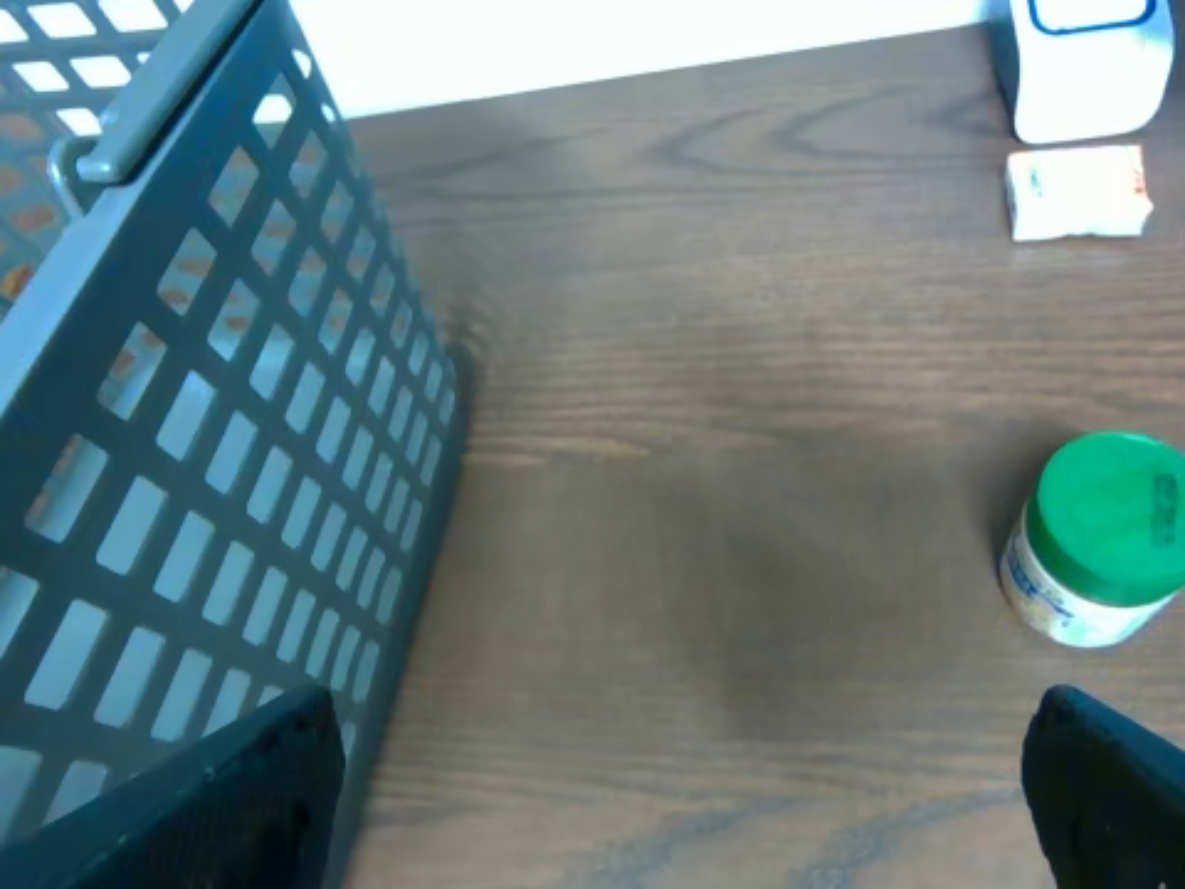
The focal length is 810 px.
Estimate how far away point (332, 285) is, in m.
0.31
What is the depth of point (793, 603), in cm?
39.5
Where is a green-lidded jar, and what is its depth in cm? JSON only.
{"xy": [1112, 542], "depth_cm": 29.6}
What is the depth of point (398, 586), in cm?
38.6
